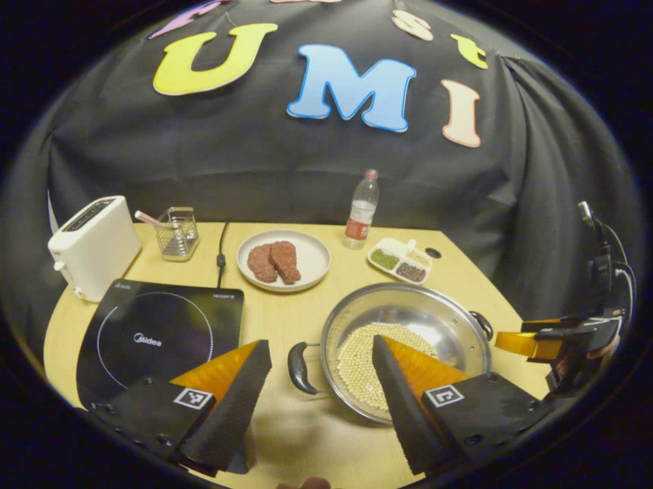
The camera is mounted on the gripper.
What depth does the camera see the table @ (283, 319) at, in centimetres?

Roughly 35.3 cm

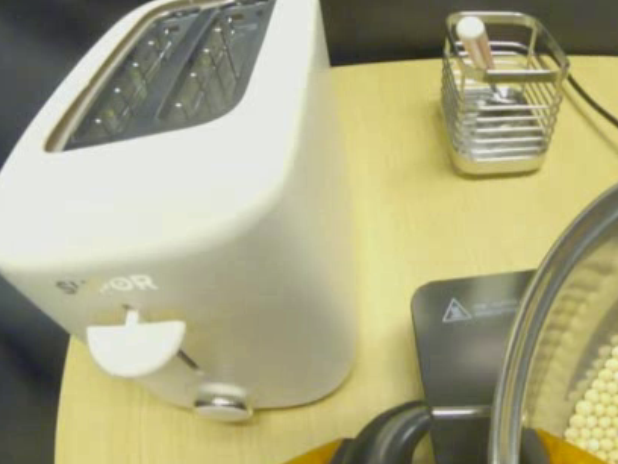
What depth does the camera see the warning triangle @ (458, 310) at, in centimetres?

Roughly 21.8 cm

